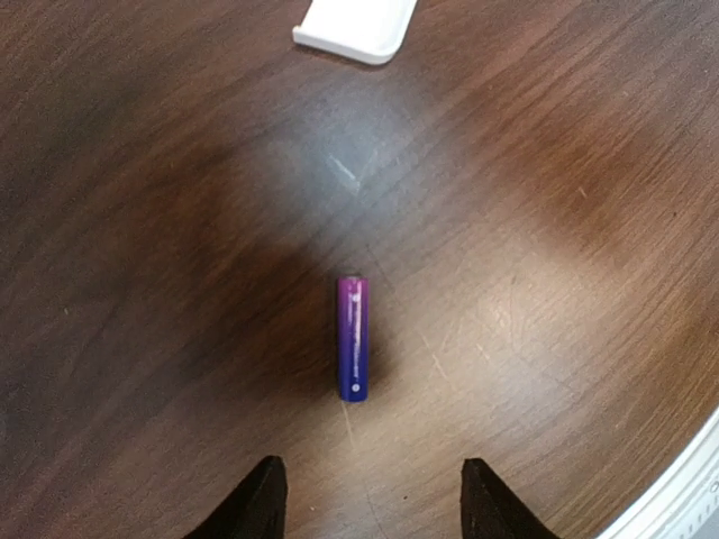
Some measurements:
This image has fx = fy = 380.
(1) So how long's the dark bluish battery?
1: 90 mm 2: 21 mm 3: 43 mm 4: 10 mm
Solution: 3: 43 mm
